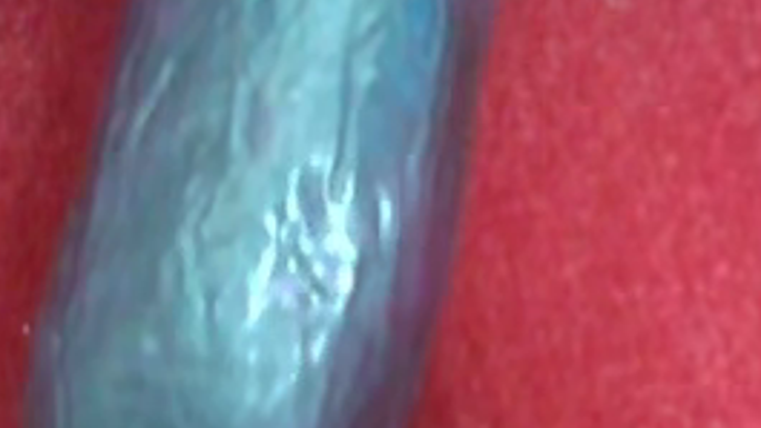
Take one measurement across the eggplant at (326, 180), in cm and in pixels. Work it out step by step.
True span ≈ 4.1 cm
Edges: (99, 122), (460, 215)
Apparent span = sqrt((460 - 99)^2 + (215 - 122)^2) = 373 px
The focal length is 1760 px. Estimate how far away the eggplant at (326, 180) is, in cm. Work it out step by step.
Distance = focal length * true span / apparent span = 1760 * 4.1 / 373 = 19.3 cm
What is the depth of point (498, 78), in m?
0.223
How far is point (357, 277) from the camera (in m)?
0.188
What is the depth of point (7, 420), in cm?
23.2
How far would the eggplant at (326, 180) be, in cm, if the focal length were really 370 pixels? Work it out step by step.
Distance = focal length * true span / apparent span = 370 * 4.1 / 373 = 4.1 cm
